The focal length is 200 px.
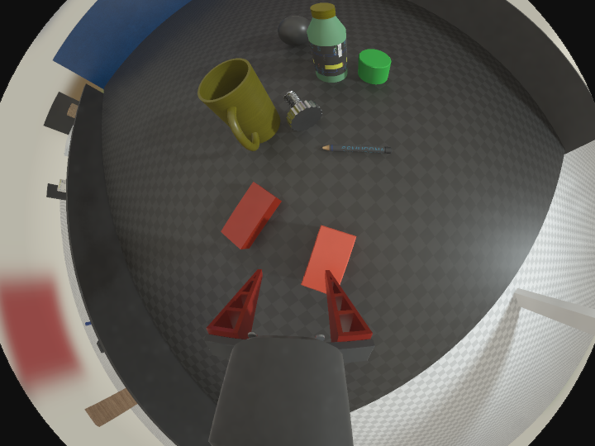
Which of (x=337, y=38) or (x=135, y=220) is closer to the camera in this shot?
(x=337, y=38)

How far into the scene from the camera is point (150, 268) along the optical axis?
0.312 m

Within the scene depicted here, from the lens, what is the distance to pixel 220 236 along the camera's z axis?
0.918 ft

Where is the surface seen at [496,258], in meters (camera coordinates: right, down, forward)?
(0.298, 0.053, 0.190)

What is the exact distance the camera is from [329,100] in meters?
0.260

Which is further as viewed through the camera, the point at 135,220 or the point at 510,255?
the point at 135,220

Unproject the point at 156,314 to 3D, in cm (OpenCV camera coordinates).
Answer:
(-28.5, 18.5, 30.4)

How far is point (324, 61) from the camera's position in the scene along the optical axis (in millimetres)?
217

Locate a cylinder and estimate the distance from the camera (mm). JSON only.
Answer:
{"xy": [373, 66], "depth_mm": 209}

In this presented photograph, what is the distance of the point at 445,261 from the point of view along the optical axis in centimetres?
21.1

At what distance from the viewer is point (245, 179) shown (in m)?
0.278

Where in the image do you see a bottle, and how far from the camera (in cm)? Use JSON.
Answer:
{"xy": [327, 43], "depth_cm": 18.1}

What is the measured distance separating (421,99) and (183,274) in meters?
0.482

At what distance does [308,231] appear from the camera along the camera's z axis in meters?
0.253

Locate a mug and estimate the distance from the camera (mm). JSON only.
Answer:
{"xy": [240, 100], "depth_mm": 180}

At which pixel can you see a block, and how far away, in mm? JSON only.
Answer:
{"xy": [328, 258], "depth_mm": 190}

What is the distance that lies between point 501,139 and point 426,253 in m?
0.261

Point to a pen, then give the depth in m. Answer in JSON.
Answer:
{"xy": [358, 148], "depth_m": 0.238}

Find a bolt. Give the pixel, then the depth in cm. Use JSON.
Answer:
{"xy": [302, 112], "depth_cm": 22.2}

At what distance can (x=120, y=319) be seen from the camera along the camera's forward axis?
261mm

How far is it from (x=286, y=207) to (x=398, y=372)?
0.966 feet

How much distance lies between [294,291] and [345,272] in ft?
0.233

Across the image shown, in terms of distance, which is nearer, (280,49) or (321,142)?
(321,142)
